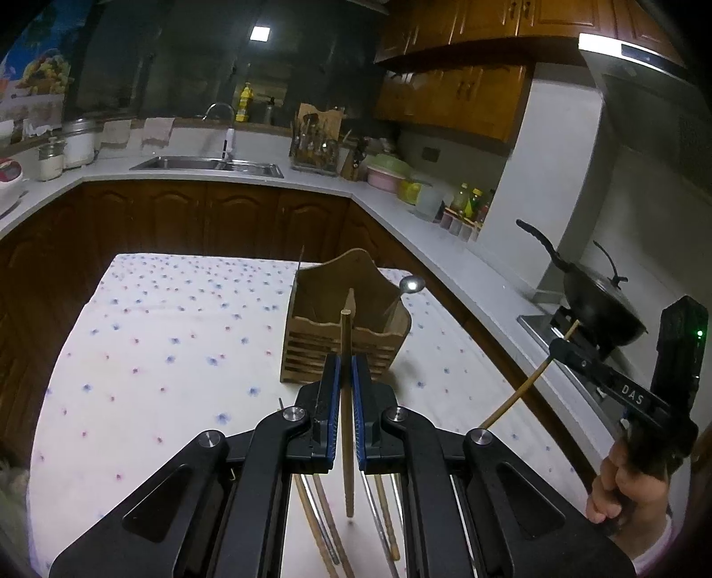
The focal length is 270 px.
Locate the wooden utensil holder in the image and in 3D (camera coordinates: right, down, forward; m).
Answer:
(317, 345), at (-0.030, 0.064, 0.326)

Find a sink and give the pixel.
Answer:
[208, 164]

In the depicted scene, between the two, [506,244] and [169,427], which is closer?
[169,427]

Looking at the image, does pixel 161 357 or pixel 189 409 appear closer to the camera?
pixel 189 409

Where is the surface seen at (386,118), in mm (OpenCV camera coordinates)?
(283, -1129, 1508)

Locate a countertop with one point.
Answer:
(467, 271)

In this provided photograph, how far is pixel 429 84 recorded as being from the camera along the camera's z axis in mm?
1105

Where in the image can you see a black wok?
[596, 306]

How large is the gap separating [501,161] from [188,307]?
1.384 metres

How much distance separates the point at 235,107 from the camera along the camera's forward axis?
1.352m

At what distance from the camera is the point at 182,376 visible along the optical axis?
0.310m

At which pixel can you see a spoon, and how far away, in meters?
(411, 284), 0.346 meters

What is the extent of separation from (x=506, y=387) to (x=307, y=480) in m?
0.406

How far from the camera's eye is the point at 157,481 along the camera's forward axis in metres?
0.042

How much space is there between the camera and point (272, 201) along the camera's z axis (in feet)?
4.033

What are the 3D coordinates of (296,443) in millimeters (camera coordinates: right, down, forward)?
(-13, 42, 66)

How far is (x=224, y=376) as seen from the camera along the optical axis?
334 mm

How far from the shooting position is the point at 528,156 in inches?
28.18

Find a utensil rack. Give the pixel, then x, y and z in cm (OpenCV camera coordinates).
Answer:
(316, 146), at (-15.6, -84.8, 144.1)

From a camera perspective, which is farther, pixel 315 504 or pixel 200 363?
pixel 200 363

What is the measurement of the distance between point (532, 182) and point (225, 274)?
97.3 centimetres

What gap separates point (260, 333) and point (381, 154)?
157.7 cm

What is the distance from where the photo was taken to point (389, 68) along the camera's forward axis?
1.397 m
